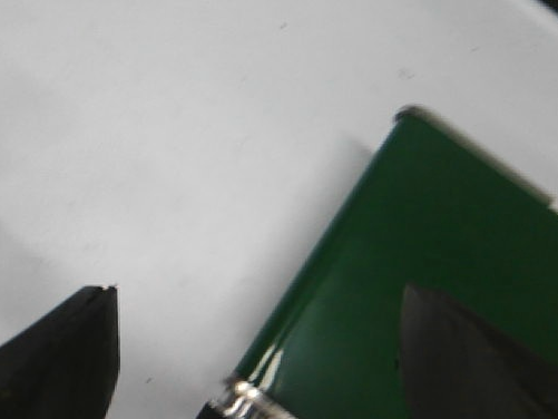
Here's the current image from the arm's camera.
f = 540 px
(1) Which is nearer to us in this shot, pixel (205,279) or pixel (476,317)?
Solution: pixel (476,317)
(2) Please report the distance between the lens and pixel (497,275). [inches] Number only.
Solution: 10.0
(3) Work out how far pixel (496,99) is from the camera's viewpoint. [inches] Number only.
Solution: 14.4
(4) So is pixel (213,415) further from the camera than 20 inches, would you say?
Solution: No.
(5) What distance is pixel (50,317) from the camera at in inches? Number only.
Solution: 3.9
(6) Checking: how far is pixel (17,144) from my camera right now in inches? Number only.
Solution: 11.3
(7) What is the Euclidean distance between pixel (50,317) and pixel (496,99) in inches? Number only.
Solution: 13.3
